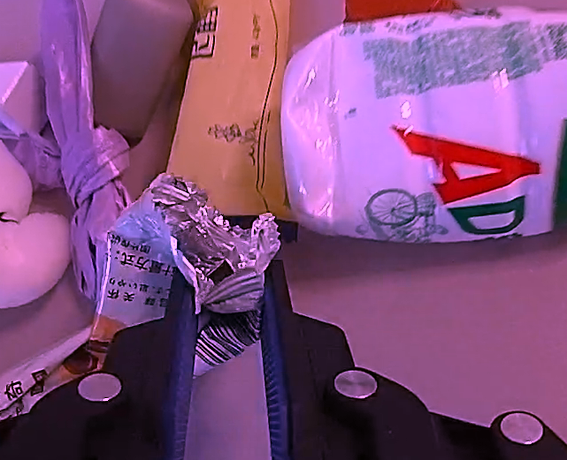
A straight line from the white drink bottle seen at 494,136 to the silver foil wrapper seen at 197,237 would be seven centimetres long.
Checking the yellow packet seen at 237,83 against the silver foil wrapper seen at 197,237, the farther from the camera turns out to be the yellow packet.
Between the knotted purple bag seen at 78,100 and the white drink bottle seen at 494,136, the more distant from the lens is the knotted purple bag.
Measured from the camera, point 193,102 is seventeen centimetres away.
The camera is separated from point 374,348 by fifteen centimetres.
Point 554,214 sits thirteen centimetres from the camera.
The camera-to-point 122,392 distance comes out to eight centimetres.
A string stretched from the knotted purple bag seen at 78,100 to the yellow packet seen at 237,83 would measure six centimetres.
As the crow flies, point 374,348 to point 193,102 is nine centimetres.
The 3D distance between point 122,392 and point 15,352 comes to thirteen centimetres.
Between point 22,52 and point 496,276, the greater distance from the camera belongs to point 22,52.
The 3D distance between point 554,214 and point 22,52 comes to twenty-seven centimetres.
